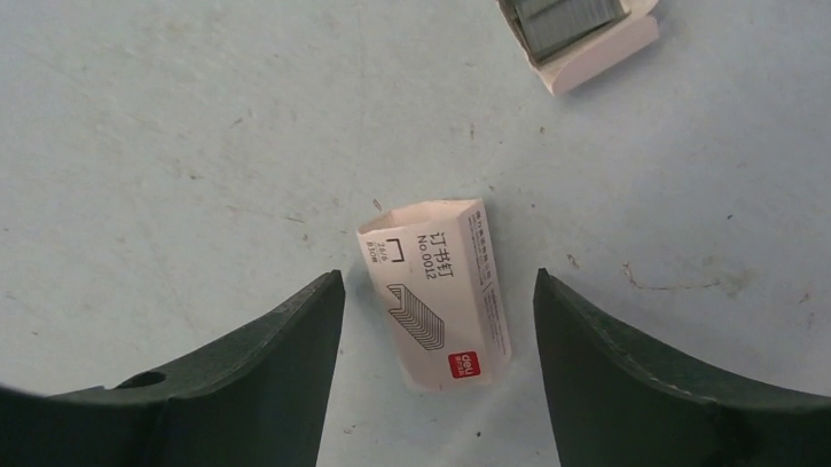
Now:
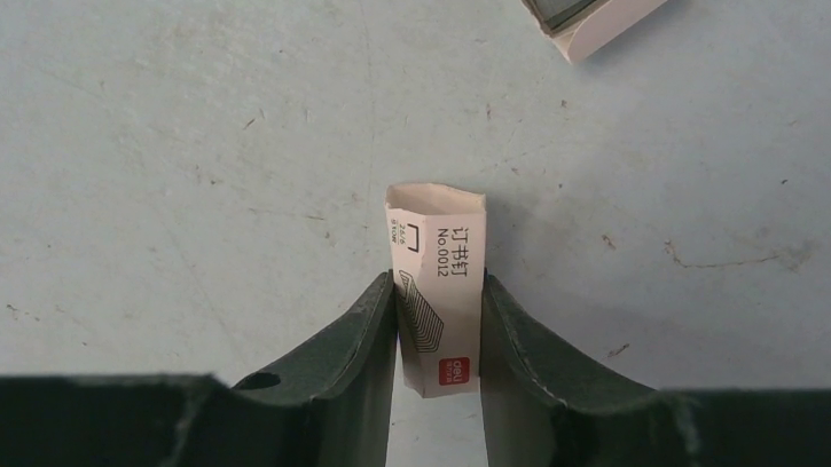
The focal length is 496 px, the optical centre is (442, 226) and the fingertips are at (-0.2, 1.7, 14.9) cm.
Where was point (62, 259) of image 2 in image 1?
[19, 244]
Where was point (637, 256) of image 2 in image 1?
[598, 276]
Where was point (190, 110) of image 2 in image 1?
[176, 104]
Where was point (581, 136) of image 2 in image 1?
[556, 162]
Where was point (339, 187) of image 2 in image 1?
[322, 191]
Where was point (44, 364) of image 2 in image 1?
out of view
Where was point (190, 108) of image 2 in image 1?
[176, 101]
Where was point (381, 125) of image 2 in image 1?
[368, 135]
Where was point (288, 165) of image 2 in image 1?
[272, 166]
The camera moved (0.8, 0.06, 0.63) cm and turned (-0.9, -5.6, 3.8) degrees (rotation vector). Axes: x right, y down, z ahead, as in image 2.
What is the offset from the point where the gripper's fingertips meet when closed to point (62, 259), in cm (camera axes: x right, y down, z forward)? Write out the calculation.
Match in image 1: (19, 244)
Lens distortion: small
Corrected for the turn = (19, 244) rotated by (0.9, 5.6, -3.8) degrees = (98, 260)
Disparity in x = 98 − 62 = 36 px
Pixels from centre = 98 − 442 = -344 px
Depth = (focal length × move right − pixels from centre × move ahead) ÷ disparity = (496 × 0.8 − (-344) × 0.63) ÷ 36 = (396.8 − (-216.72)) ÷ 36 = 613.52 ÷ 36 = 17.0 cm
Right of the camera ≈ -13.2 cm
Down from the camera ≈ 1.1 cm
Offset = (right, down, depth) − fingertips = (-13.2, 1.1, 17.0) − (-0.2, 1.7, 14.9) = (-13.0, -0.6, 2.1) cm
Is that point where the fingertips would close? no
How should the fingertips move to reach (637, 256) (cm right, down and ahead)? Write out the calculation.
Match in image 1: (598, 276)
Lens distortion: small
Corrected for the turn = (598, 276) rotated by (0.9, 5.6, -3.8) degrees = (656, 257)
Disparity in x = 656 − 637 = 19 px
Pixels from centre = 656 − 442 = 214 px
Depth = (focal length × move right − pixels from centre × move ahead) ÷ disparity = (496 × 0.8 − 214 × 0.63) ÷ 19 = (396.8 − 134.82) ÷ 19 = 261.98 ÷ 19 = 13.8 cm
Right of the camera = (x − centre x) × depth ÷ focal length = (637 − 442) × 13.8 ÷ 496 = 5.4 cm
Down from the camera = (y − centre y) × depth ÷ focal length = (256 − 226) × 13.8 ÷ 496 = 0.8 cm
Offset = (right, down, depth) − fingertips = (5.4, 0.8, 13.8) − (-0.2, 1.7, 14.9) = (5.6, -0.9, -1.1) cm
Is that point where the fingertips would close? no
